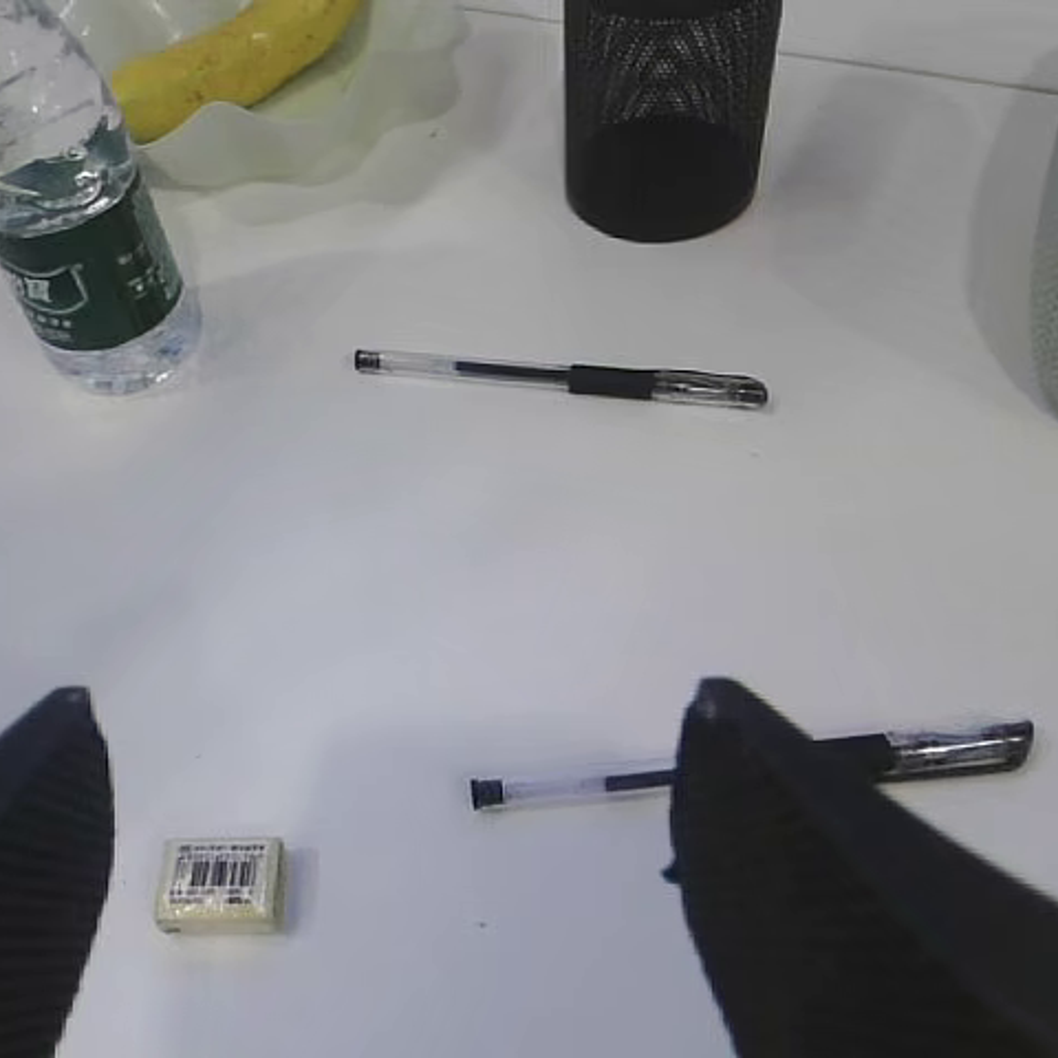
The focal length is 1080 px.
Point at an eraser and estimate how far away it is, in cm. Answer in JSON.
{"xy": [223, 880], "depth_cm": 28.7}
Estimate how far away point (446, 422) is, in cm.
39.7
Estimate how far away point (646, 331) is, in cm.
41.4
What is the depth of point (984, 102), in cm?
47.5
